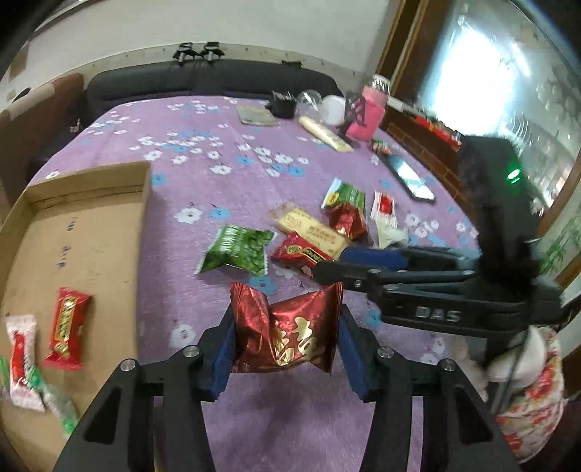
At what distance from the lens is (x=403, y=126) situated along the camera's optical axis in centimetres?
104.4

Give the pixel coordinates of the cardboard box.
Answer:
(73,232)

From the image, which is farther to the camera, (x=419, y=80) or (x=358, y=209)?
(x=419, y=80)

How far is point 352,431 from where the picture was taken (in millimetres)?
112

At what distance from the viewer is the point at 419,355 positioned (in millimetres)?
161

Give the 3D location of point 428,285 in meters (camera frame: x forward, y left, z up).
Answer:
(0.096, -0.072, -0.018)

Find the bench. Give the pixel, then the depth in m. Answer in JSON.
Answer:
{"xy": [203, 174], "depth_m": 0.256}

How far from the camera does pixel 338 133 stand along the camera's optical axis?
487 millimetres

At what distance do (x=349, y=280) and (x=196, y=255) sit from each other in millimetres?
125

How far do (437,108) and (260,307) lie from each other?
74.25 inches

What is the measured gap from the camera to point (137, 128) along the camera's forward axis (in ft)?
1.066

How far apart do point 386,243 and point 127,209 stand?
29.2 cm

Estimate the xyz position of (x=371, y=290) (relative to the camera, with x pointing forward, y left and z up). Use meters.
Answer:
(0.128, -0.051, -0.025)

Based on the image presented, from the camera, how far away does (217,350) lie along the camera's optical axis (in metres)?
0.079

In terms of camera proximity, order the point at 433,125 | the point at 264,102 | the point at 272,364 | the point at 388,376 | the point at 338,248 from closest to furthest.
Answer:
the point at 388,376 → the point at 272,364 → the point at 338,248 → the point at 264,102 → the point at 433,125

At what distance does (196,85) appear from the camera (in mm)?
1001

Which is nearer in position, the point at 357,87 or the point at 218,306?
the point at 218,306

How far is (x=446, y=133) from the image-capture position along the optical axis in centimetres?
78.0

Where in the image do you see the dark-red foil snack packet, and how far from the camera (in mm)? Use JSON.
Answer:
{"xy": [291, 332], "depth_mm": 98}

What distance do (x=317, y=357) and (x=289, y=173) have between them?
259mm
